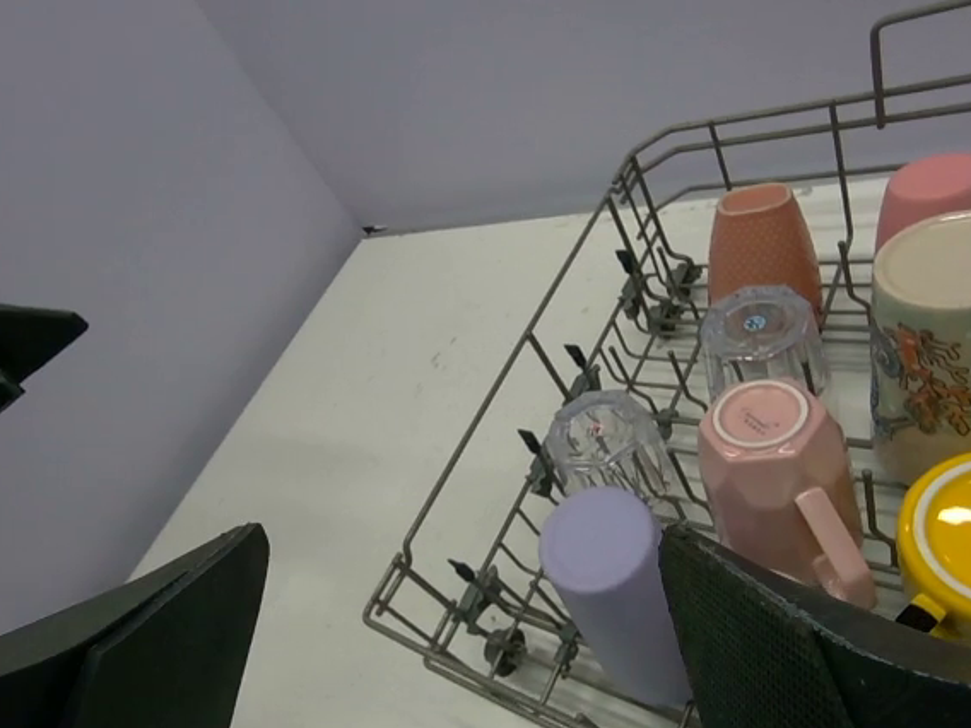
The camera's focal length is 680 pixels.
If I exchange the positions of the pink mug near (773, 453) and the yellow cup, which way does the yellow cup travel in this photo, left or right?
Left.
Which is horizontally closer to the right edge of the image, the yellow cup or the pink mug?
The yellow cup.
